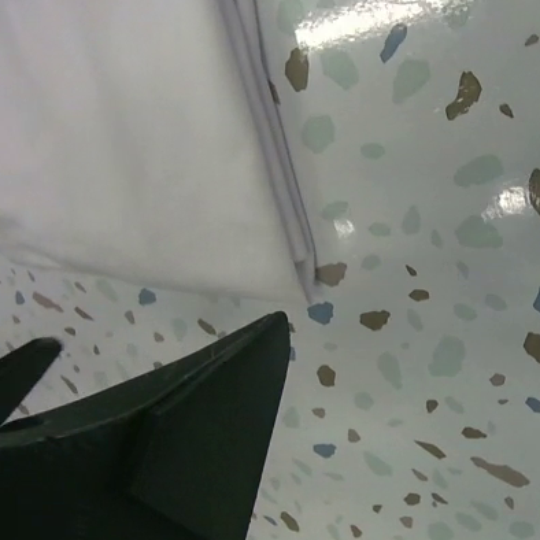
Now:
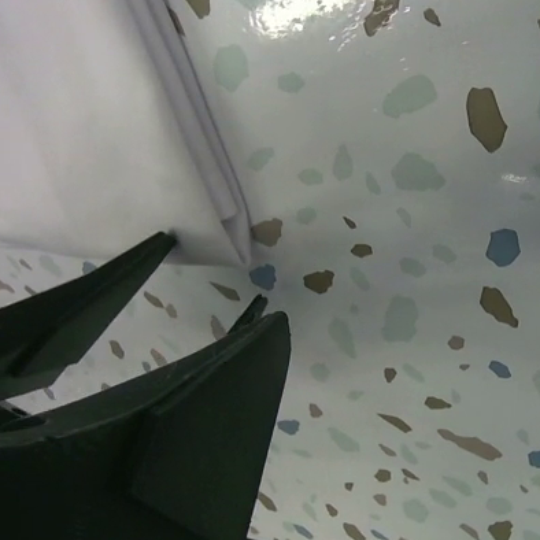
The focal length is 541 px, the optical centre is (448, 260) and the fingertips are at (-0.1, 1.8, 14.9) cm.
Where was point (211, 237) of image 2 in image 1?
[282, 276]
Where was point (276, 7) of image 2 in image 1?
[368, 89]
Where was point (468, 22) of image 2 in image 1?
[537, 117]
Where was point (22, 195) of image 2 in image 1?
[104, 224]
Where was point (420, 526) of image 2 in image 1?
out of view
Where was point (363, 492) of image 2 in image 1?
[391, 514]
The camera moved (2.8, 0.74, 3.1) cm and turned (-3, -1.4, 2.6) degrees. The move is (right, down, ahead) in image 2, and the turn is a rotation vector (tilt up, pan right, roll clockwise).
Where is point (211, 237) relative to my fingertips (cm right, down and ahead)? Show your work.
In image 1: (282, 276)
Lens distortion: small
With the camera's turn undone = (282, 276) rotated by (3, 1.4, -2.6) degrees = (297, 255)
Disparity in x = 297 - 211 = 86 px
Pixels from centre = 297 - 448 = -151 px
Depth = (focal length × move right - pixels from centre × move ahead) / disparity = (541 × 2.8 - (-151) × 3.1) / 86 = (1514.8 - (-468.1)) / 86 = 1982.9 / 86 = 23.1 cm
Right of the camera = (x - centre x) × depth / focal length = (211 - 448) × 23.1 / 541 = -10.1 cm
Down from the camera = (y - centre y) × depth / focal length = (237 - 260) × 23.1 / 541 = -1.0 cm
From the fingertips = (right, down, depth) - fingertips = (-10.1, -1.0, 23.1) - (-0.1, 1.8, 14.9) = (-10.0, -2.8, 8.2) cm
Would the fingertips close on that exact spot? no
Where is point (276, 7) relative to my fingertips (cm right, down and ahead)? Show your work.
In image 1: (368, 89)
Lens distortion: small
With the camera's turn undone = (368, 89) rotated by (3, 1.4, -2.6) degrees = (372, 62)
Disparity in x = 372 - 276 = 96 px
Pixels from centre = 372 - 448 = -76 px
Depth = (focal length × move right - pixels from centre × move ahead) / disparity = (541 × 2.8 - (-76) × 3.1) / 96 = (1514.8 - (-235.6)) / 96 = 1750.4 / 96 = 18.2 cm
Right of the camera = (x - centre x) × depth / focal length = (276 - 448) × 18.2 / 541 = -5.8 cm
Down from the camera = (y - centre y) × depth / focal length = (7 - 260) × 18.2 / 541 = -8.5 cm
From the fingertips = (right, down, depth) - fingertips = (-5.8, -8.5, 18.2) - (-0.1, 1.8, 14.9) = (-5.7, -10.3, 3.3) cm
Would the fingertips close on that exact spot? no
